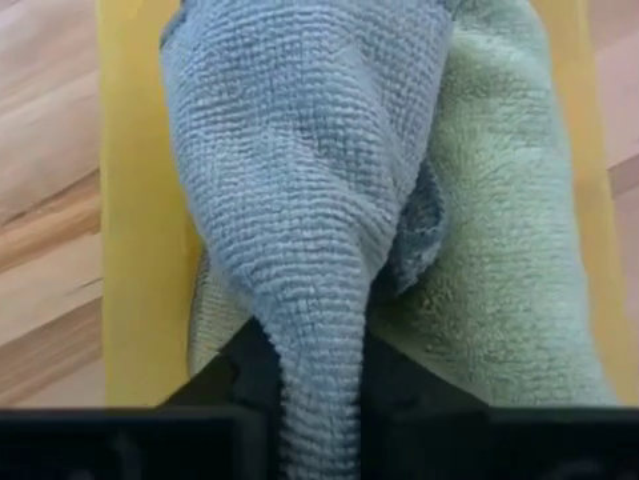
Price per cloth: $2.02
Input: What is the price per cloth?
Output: The price per cloth is $2.02.
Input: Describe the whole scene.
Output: A dark gripper at the bottom of the view holds a bunched grey-blue cloth. A pale green cloth lies beside it, over a yellow object. Underneath is a surface with a wood-plank pattern.
Input: In the picture from the camera on the wrist, what's the up/down difference between the grey-blue towel at x=301, y=174 and the gripper's direction line? A rough figure will do.
Output: up 41 mm
Input: Which horizontal and vertical shift centers the end effector on the green towel at x=507, y=240? A rough figure will do.
Output: right 41 mm, up 26 mm
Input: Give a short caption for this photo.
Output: A robot gripper grasps a soft textured cloth above a wood-patterned surface.
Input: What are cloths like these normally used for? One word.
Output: Cleaning
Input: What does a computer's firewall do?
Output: A firewall monitors network traffic and blocks connections that aren't allowed.
